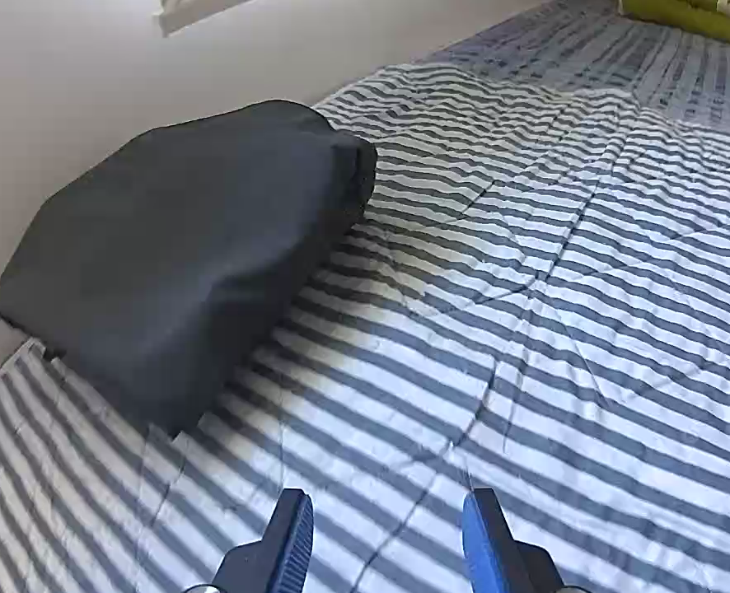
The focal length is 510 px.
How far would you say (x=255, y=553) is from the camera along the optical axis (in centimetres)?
9.0

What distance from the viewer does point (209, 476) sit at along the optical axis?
28.9cm

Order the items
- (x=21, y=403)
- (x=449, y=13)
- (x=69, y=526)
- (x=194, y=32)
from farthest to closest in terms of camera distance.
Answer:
(x=449, y=13)
(x=194, y=32)
(x=21, y=403)
(x=69, y=526)

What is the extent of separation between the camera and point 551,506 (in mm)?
235

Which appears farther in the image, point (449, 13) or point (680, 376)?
point (449, 13)

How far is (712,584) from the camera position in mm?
179

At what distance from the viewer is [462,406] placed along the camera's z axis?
0.29 meters

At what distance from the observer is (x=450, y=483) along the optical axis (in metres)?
0.26

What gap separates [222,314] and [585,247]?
279 mm

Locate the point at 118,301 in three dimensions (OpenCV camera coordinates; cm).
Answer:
(-16.5, -0.1, 31.2)

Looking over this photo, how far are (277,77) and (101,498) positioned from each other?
20.43 inches

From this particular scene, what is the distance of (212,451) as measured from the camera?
0.30 m

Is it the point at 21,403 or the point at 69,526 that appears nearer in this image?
the point at 69,526

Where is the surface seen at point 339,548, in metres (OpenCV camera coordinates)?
(-0.014, 0.129, 0.239)

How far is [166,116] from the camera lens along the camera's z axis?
1.622ft

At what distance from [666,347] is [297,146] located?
0.987ft

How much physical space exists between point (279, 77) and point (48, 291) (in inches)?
16.13

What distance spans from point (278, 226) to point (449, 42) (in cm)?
70.9

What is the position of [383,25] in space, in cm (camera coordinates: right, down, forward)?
(2.5, -42.7, 71.0)

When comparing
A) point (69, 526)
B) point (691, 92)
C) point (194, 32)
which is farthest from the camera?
point (691, 92)

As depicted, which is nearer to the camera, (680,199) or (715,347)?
(715,347)

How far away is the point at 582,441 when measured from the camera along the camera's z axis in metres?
0.26

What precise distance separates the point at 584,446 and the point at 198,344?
0.24 m
